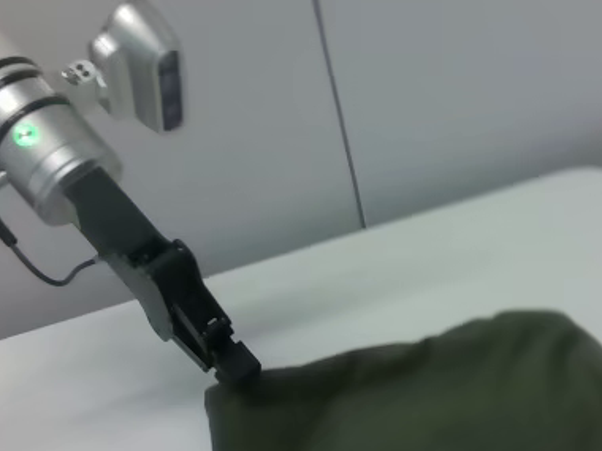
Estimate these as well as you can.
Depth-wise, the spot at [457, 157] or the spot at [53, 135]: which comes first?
The spot at [53, 135].
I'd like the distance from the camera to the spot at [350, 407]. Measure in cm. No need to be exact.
55 centimetres.
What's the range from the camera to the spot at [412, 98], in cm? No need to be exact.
88 centimetres.
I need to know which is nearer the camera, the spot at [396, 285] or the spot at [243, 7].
The spot at [396, 285].
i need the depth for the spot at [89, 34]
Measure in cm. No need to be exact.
80 centimetres.
